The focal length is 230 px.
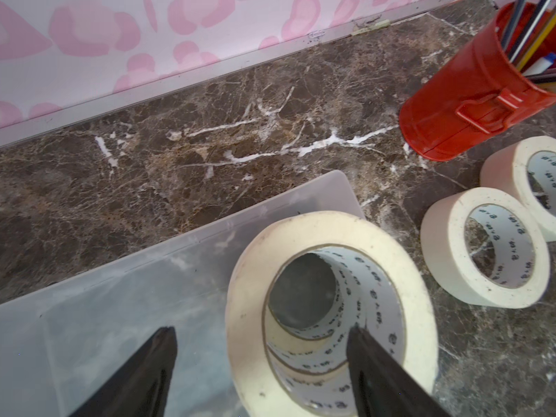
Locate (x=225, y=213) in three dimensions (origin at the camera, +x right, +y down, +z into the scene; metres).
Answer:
(-0.055, 0.004, 0.237)

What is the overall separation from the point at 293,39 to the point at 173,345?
35.1cm

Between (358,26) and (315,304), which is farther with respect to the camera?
(358,26)

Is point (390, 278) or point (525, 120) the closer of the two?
point (390, 278)

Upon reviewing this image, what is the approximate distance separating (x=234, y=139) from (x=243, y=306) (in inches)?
7.43

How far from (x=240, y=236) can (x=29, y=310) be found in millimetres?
187

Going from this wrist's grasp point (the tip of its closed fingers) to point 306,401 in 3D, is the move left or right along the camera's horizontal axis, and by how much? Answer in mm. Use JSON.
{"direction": "right", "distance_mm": 20}

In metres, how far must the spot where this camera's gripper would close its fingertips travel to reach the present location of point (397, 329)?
0.082

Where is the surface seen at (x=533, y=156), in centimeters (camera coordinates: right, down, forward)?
(30.5, -5.9, 30.2)

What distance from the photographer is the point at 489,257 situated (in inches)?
11.39

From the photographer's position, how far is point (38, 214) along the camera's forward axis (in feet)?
0.663

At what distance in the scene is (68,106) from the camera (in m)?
0.237

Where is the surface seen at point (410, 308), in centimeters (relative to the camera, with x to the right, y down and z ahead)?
(7.2, 5.1, 13.3)

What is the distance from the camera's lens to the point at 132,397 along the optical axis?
6.3 cm

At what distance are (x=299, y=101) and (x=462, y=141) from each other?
18.2 centimetres

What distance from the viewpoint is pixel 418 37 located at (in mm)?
354

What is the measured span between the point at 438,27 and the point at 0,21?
1.673 feet

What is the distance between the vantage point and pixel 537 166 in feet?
1.044

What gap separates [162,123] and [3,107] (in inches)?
5.78

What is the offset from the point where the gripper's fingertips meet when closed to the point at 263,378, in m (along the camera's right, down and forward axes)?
(0.000, 0.025, 0.015)

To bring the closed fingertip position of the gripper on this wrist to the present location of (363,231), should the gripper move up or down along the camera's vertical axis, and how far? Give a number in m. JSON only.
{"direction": "up", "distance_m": 0.038}

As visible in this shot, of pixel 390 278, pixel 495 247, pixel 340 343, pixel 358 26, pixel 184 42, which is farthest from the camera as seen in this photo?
pixel 358 26

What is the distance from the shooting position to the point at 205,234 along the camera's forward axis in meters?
0.226

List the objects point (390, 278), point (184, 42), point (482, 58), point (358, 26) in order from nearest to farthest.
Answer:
point (390, 278) → point (482, 58) → point (184, 42) → point (358, 26)

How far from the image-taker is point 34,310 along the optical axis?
183mm

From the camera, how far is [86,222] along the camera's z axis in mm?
209
